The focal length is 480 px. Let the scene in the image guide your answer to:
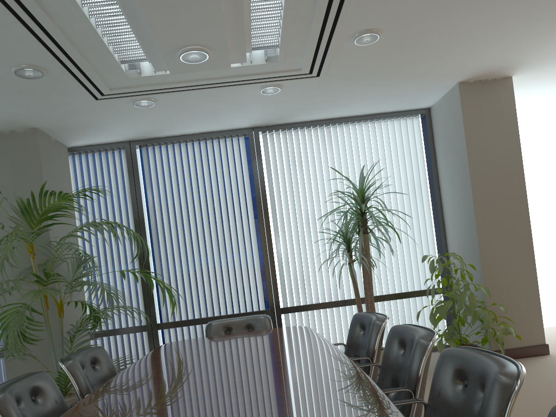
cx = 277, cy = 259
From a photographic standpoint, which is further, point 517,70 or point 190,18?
point 517,70

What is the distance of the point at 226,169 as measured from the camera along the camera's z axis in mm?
6006

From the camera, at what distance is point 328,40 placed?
3.79 meters

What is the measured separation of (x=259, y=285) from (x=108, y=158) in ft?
8.07

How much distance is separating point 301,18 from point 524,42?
2.26 meters

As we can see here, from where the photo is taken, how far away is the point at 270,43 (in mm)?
3775

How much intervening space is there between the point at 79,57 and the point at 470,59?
3478mm

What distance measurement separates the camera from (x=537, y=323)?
17.0 feet

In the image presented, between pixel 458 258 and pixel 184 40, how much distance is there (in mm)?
3341

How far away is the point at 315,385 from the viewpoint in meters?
2.23

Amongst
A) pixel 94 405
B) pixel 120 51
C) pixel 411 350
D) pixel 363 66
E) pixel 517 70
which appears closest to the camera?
pixel 94 405

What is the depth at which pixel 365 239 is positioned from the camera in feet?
16.9

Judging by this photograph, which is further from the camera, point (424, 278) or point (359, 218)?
point (424, 278)

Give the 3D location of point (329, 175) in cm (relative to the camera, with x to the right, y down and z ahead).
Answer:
(65, -106, 604)

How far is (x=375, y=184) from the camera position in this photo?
239 inches

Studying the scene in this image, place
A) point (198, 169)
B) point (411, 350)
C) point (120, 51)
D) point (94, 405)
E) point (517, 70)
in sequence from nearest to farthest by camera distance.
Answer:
point (94, 405)
point (411, 350)
point (120, 51)
point (517, 70)
point (198, 169)

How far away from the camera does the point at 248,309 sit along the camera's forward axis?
6.01 metres

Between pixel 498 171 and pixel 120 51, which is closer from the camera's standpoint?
pixel 120 51

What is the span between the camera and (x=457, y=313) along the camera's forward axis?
193 inches

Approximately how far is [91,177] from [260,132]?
218 centimetres

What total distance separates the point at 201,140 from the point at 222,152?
1.00 feet

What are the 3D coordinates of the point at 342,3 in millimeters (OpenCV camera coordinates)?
(440, -1736, 3248)

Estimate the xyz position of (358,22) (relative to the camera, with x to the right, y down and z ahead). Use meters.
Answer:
(0.59, -1.76, 3.56)
